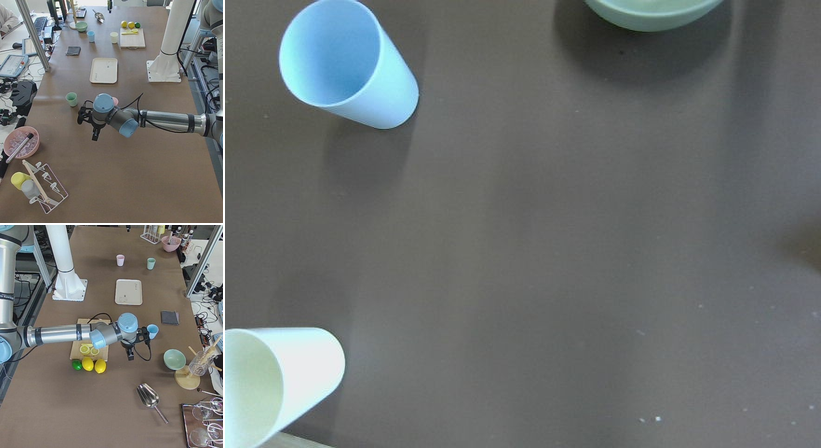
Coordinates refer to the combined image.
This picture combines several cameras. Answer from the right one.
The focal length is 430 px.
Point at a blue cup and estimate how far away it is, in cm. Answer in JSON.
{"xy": [346, 65], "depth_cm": 34.1}
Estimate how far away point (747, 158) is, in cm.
31.2
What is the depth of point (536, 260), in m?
0.33
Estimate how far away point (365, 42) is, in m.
0.33
